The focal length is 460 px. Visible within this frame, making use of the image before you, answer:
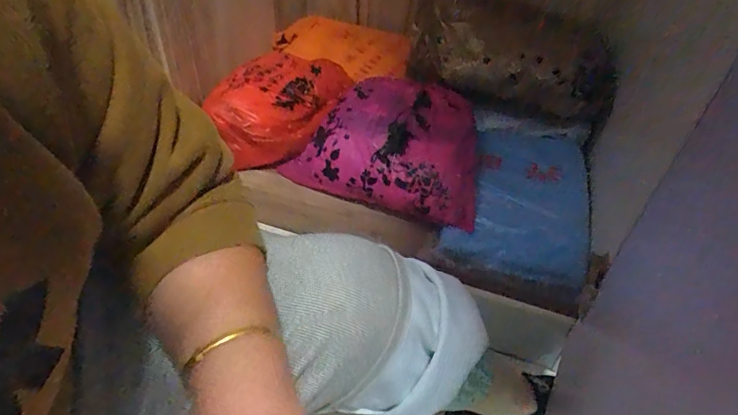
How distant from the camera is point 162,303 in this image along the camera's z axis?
0.276 metres

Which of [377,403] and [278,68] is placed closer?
[377,403]

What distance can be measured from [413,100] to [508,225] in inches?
10.97

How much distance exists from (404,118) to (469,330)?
42.6 cm

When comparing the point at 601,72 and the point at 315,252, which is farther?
the point at 601,72

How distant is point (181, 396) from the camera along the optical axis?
32.1 centimetres

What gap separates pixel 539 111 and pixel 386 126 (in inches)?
12.35

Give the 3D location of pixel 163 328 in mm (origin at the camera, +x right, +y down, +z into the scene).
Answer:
(-123, 73, 277)

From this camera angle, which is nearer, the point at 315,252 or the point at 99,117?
the point at 99,117

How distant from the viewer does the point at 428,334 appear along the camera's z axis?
15.82 inches

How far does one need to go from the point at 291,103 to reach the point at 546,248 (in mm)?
505

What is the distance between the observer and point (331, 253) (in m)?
0.373

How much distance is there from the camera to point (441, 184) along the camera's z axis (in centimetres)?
71.7

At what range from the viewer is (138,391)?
1.040 ft

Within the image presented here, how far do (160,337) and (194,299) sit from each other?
0.035 m

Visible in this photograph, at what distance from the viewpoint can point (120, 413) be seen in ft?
1.034

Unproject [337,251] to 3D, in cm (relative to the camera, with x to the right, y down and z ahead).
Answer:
(-2.6, 3.6, 37.5)

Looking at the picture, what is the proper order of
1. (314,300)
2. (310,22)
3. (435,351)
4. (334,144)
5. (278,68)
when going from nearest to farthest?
(314,300)
(435,351)
(334,144)
(278,68)
(310,22)

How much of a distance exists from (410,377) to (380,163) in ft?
1.301

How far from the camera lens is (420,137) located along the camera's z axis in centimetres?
75.1

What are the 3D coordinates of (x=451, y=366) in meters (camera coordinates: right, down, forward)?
(0.077, 0.149, 0.434)

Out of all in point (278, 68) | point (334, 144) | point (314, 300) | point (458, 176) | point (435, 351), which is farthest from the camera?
point (278, 68)

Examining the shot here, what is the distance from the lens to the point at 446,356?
0.424 meters
